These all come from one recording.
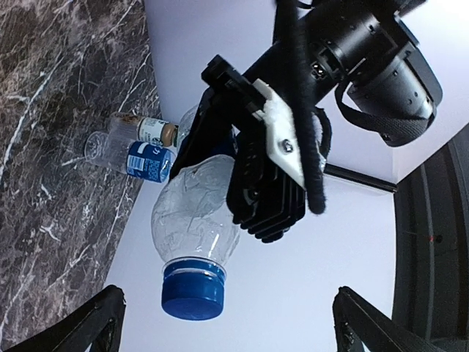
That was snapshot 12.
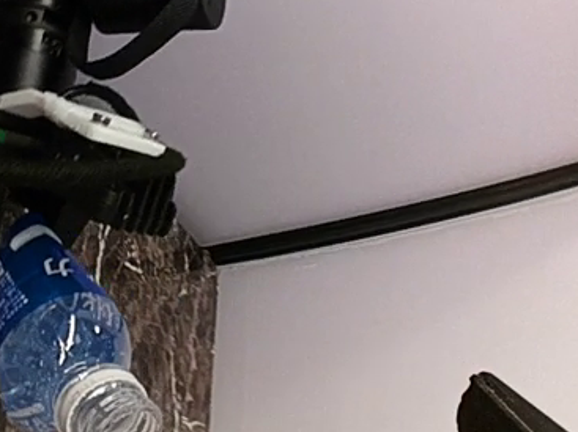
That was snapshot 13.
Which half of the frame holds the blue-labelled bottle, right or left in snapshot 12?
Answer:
left
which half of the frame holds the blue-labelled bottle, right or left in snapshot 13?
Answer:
left
